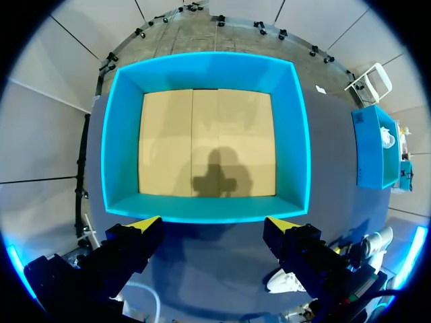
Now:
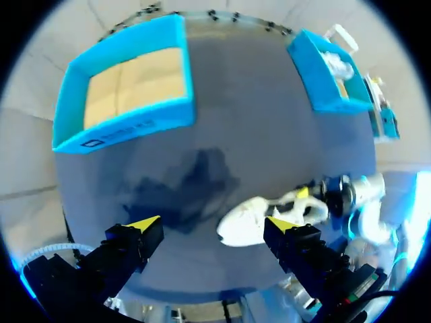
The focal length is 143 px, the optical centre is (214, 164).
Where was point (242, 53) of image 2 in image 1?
[322, 119]
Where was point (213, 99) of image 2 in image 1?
hidden
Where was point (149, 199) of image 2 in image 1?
[218, 254]
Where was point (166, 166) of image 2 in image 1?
[242, 231]
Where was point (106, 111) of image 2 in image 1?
[175, 156]
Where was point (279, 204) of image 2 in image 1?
hidden
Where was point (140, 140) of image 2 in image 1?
hidden
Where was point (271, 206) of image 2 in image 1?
hidden
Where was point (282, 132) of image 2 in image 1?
[332, 205]
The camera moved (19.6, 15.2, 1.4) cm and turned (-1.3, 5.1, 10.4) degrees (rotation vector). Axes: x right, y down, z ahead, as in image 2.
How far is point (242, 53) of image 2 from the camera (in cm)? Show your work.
Same point in image 1: (322, 119)
Lens distortion: too large to triangulate
Depth by eye ≈ 35.7 cm
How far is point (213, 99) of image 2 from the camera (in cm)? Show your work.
Same point in image 1: hidden, so can't triangulate
Depth by eye ≈ 35.0 cm
